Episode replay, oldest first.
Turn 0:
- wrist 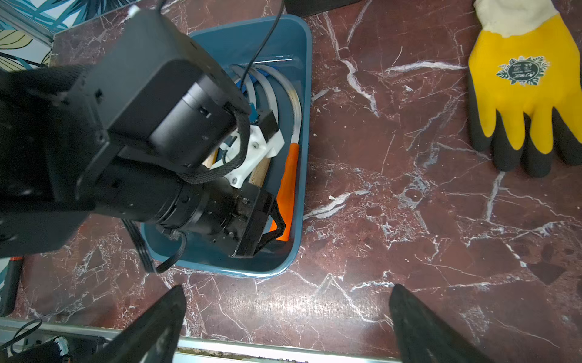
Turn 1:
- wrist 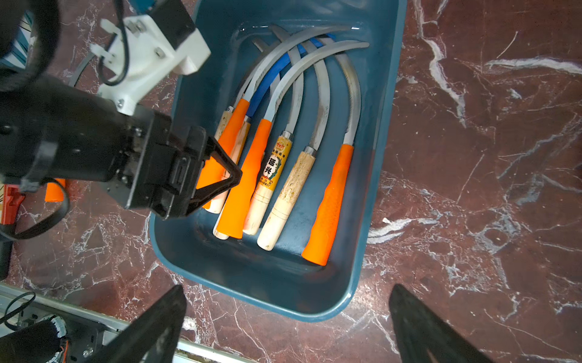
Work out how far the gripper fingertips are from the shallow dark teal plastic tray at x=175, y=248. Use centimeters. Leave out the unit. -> 22
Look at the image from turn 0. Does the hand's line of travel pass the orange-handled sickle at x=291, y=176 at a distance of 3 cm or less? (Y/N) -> N
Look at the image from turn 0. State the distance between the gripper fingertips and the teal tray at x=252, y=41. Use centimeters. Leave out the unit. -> 38
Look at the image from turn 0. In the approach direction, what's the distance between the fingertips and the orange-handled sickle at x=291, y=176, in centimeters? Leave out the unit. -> 23
